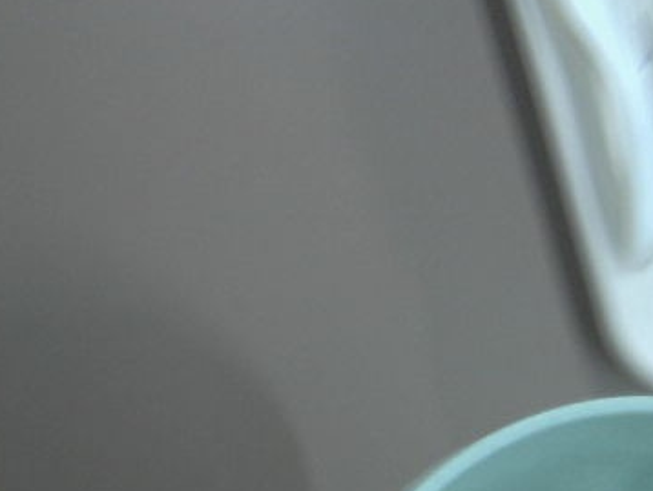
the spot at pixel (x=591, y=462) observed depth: 20.1 centimeters
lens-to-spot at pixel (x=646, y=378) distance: 35.3 centimeters
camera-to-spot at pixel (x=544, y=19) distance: 36.0 centimeters
